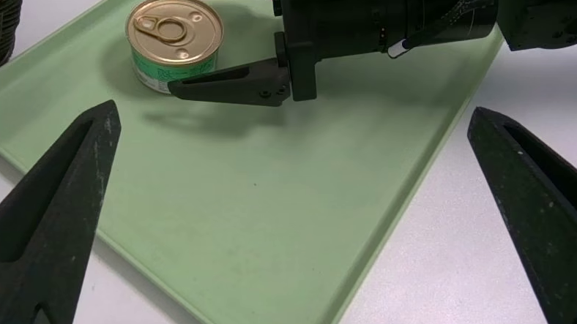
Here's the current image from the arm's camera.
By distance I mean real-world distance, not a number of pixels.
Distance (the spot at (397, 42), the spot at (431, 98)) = 8.8cm
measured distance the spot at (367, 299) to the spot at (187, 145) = 14.9cm
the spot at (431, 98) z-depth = 37.4cm
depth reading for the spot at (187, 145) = 31.3cm
